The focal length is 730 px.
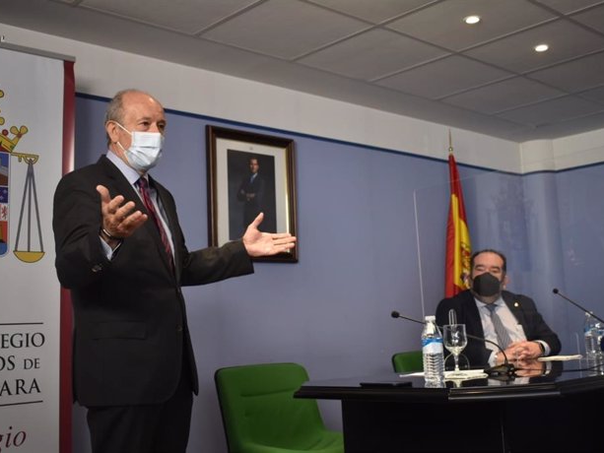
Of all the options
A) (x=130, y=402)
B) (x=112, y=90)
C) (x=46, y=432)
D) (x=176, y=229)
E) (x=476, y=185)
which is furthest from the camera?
(x=476, y=185)

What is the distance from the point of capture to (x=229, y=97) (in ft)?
15.0

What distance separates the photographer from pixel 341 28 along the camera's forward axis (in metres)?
3.99

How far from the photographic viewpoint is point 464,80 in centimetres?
498

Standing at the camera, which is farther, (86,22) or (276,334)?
(276,334)

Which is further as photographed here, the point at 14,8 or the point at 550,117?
the point at 550,117

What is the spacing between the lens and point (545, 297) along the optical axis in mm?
4292

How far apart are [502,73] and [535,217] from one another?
1.05 metres

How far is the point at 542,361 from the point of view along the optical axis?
323 centimetres

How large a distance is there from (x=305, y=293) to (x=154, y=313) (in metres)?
2.70

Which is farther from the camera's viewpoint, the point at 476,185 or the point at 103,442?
the point at 476,185

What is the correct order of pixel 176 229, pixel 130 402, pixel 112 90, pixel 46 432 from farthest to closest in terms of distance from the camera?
pixel 112 90 → pixel 46 432 → pixel 176 229 → pixel 130 402

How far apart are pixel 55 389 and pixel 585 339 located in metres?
2.63

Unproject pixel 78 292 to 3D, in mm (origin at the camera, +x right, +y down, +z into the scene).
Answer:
(-653, 194, 2120)

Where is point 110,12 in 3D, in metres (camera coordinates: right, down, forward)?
(-0.95, -1.07, 3.62)

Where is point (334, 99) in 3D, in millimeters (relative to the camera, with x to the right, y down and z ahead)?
(234, -911, 5245)

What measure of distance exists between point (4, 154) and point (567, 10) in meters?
2.97

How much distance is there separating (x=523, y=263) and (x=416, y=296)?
134 cm

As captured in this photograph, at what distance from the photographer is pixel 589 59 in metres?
4.71

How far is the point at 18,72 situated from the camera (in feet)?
11.4

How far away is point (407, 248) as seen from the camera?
5.60 m

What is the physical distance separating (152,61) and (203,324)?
1.57 metres

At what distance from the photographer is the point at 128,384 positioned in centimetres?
206
